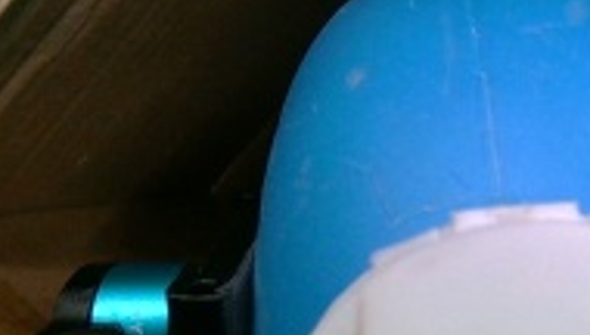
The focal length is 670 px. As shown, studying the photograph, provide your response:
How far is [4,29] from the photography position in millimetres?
80

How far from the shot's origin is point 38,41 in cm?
9.2

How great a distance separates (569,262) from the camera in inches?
2.29

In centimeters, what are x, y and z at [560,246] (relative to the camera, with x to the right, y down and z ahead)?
(2.5, 0.7, 5.9)

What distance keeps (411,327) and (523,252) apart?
13mm

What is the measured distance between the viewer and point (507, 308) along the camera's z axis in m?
0.057

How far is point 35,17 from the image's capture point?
8.8cm

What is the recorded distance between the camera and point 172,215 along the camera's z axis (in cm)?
19.0

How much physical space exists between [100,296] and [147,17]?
0.148ft

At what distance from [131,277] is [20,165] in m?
0.034

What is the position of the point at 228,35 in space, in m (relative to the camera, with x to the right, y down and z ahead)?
(-0.013, -0.026, 0.143)

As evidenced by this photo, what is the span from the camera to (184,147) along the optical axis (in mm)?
176

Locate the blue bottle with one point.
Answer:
[510,153]

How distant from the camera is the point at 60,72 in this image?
0.335ft

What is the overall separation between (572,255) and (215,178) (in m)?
0.177
